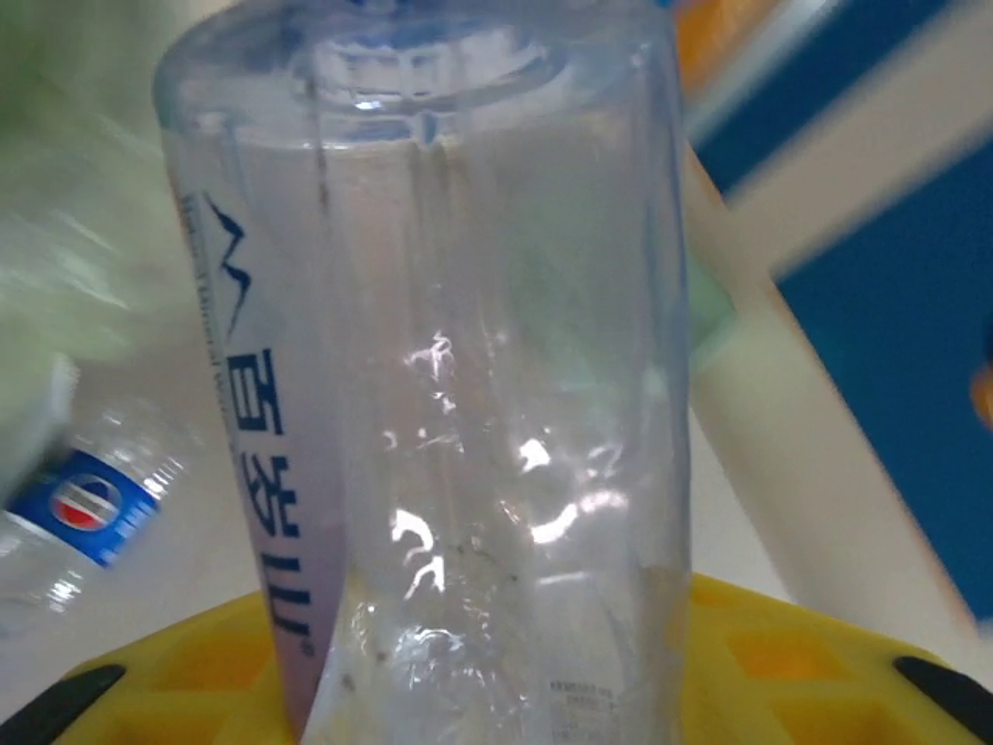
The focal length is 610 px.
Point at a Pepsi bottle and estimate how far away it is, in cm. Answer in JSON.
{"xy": [67, 526], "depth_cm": 30.5}
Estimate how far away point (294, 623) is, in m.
0.073
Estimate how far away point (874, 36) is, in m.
0.618
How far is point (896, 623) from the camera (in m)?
0.646
